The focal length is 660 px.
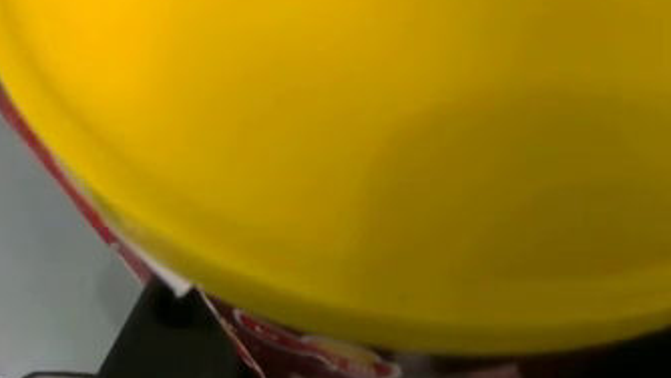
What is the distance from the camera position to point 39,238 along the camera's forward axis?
123.4cm

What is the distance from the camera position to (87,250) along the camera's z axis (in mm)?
1221

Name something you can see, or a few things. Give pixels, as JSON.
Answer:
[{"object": "can", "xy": [475, 55]}]

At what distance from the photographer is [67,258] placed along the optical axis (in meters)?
1.215

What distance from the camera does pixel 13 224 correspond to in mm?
1248

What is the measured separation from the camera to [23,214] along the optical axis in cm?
125.5

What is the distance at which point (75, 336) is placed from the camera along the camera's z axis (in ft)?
3.799

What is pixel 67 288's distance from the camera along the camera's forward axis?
119.1cm
